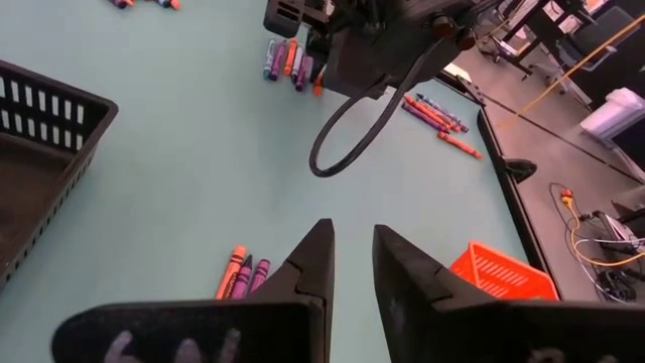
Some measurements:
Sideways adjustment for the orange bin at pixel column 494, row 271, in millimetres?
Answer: Right 156mm.
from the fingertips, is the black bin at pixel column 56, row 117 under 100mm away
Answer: No.
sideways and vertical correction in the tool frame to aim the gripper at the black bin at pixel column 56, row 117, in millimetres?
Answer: Left 184mm, up 22mm.
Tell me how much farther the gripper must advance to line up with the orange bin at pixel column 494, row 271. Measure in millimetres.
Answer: ~178mm.
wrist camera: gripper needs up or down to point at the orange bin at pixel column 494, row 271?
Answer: Down.
